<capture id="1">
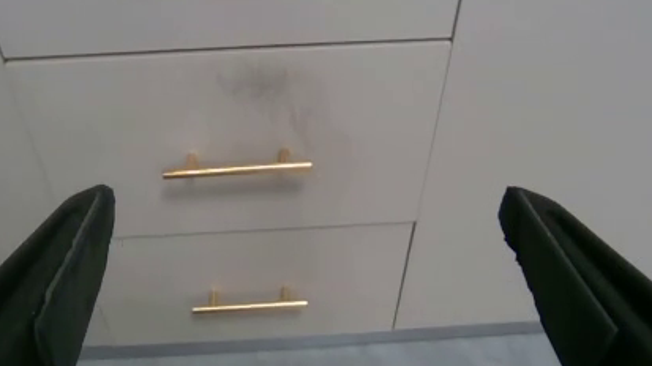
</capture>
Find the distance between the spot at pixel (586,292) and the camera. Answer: about 93 mm
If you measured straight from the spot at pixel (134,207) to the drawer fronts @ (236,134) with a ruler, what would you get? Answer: about 151 mm
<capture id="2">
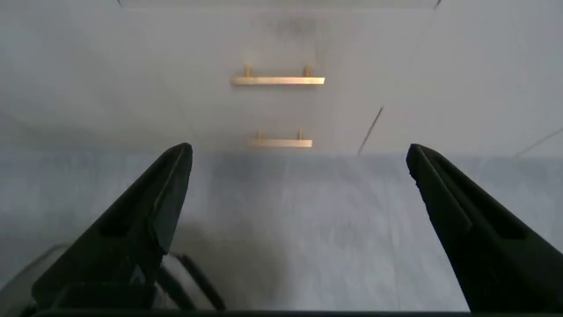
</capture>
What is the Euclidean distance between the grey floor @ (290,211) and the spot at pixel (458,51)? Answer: about 573 mm
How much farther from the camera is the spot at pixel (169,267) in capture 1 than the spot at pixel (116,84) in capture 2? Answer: 131 mm
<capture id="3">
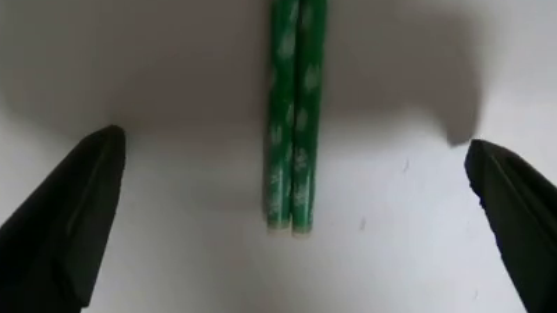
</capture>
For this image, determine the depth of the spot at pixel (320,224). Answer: about 148 mm
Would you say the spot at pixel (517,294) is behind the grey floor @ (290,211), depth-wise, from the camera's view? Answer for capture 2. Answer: no
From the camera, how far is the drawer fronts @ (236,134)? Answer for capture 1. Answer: about 532 mm
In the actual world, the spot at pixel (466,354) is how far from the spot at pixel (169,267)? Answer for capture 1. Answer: about 520 mm
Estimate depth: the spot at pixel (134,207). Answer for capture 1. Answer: about 570 mm
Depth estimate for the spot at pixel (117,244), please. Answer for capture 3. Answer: about 146 mm
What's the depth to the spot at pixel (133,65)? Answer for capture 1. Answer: about 462 mm
